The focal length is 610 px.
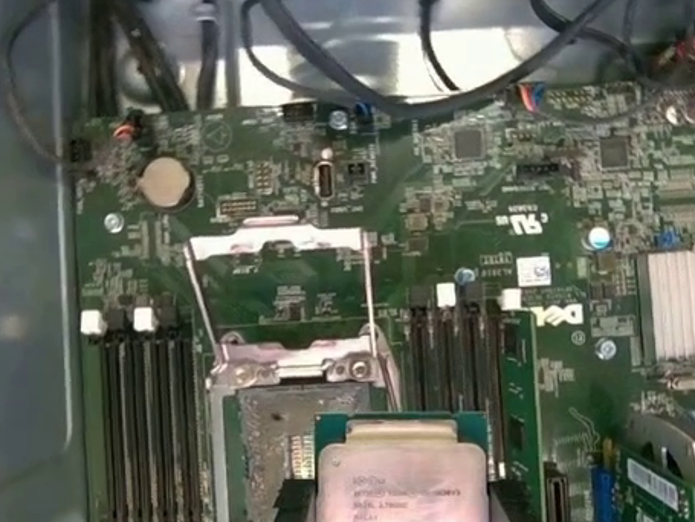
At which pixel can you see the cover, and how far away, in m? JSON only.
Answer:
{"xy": [281, 234], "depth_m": 0.244}

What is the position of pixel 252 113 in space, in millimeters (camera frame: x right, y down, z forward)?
(-39, -60, 250)

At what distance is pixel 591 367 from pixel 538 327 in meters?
0.026

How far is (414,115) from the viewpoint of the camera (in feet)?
0.771

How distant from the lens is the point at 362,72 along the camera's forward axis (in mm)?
262

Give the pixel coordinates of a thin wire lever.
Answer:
(367, 293)

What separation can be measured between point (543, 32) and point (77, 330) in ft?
0.758

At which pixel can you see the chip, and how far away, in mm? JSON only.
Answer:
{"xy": [393, 490], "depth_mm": 152}

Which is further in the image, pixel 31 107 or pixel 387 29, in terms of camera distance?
pixel 387 29

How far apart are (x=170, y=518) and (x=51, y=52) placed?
0.192m

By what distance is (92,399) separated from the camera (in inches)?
9.67

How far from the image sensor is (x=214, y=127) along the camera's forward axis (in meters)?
0.250

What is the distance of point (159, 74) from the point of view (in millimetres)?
263

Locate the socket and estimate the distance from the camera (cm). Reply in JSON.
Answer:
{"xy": [271, 444], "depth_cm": 23.9}

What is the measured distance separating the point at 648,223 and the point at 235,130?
6.71 inches

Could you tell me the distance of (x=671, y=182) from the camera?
23.8cm

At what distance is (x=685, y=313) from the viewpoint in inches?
8.88

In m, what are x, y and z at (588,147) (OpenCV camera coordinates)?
(0.097, -0.046, 0.241)

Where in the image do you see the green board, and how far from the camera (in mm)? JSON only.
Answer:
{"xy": [568, 199], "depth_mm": 240}

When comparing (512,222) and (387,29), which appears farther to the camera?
(387,29)

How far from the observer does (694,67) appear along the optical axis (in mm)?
235
